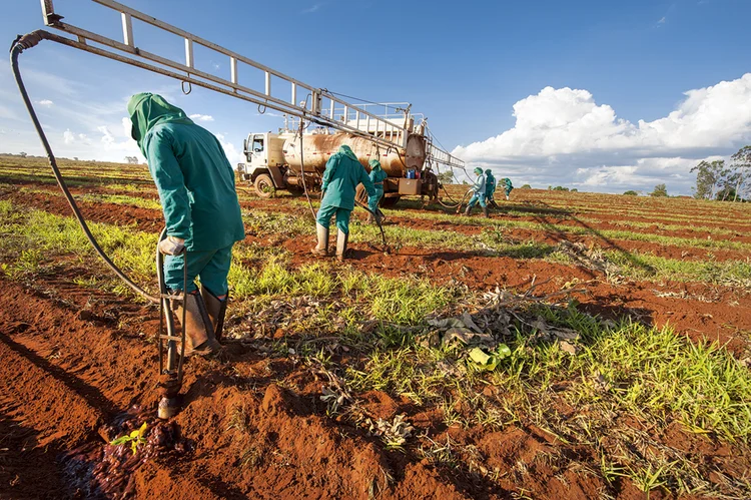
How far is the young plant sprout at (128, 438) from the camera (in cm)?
184.5
